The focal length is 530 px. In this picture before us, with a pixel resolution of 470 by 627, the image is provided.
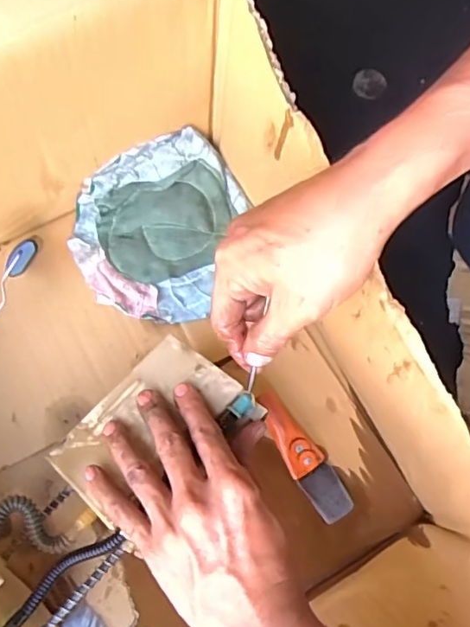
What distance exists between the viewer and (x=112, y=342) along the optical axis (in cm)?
47.7

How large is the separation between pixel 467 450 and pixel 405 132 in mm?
210

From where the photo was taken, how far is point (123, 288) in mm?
483

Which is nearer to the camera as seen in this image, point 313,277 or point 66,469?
point 313,277

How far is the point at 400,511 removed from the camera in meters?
0.45

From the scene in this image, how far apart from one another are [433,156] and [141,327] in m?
0.29

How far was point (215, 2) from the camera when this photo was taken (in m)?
0.40

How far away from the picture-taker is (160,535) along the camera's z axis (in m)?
0.29

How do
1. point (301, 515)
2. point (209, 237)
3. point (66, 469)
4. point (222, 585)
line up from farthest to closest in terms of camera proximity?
point (209, 237)
point (301, 515)
point (66, 469)
point (222, 585)

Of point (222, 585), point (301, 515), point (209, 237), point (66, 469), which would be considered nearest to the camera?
point (222, 585)

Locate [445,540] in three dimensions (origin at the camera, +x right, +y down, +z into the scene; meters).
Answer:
(0.159, 0.173, 0.400)

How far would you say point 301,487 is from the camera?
0.45 m

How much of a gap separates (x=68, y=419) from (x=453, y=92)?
35.7cm

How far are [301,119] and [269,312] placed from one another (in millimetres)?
148

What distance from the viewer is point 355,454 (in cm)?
46.1

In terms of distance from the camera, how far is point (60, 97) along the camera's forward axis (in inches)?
16.00

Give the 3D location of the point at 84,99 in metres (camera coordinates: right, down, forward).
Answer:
(-0.116, -0.159, 0.423)

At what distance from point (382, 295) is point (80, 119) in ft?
0.88

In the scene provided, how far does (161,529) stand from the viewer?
29.4 cm

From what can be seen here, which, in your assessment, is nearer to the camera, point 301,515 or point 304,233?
point 304,233

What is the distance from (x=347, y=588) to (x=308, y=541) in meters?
0.05

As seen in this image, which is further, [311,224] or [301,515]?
[301,515]

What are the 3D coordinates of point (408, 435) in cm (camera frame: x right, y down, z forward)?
(13.8, 9.9, 43.1)
